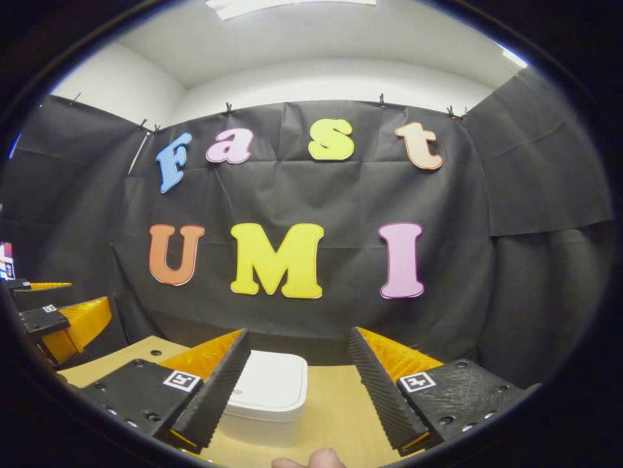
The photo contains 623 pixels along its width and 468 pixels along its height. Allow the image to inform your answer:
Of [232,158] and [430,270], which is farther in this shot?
[232,158]

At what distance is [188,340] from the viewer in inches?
26.81

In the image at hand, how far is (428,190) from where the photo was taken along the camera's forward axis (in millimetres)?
698

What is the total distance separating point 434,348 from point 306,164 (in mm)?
1016

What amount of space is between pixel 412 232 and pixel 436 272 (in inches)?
7.81

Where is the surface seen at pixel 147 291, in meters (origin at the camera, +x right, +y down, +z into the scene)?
(-0.762, 0.297, 0.704)

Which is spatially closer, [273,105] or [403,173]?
[403,173]

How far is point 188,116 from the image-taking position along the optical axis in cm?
93.0

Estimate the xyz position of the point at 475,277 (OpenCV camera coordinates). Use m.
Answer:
(0.658, 0.188, 0.614)

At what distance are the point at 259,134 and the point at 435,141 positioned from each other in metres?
0.81

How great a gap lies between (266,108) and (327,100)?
1.032ft

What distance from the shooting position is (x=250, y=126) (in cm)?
85.8

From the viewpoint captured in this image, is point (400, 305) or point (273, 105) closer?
point (400, 305)

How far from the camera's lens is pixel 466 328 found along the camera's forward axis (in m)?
0.58

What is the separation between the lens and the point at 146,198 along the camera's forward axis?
801mm

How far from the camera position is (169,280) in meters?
0.72

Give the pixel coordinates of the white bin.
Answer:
(268, 390)

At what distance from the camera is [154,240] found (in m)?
0.76
